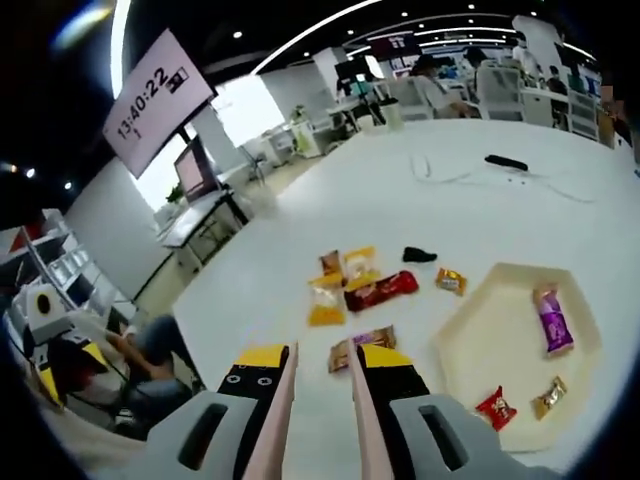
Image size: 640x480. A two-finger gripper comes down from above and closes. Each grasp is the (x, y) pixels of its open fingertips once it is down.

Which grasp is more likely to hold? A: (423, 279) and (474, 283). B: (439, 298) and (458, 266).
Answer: B

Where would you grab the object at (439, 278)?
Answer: [[445, 296], [456, 269]]

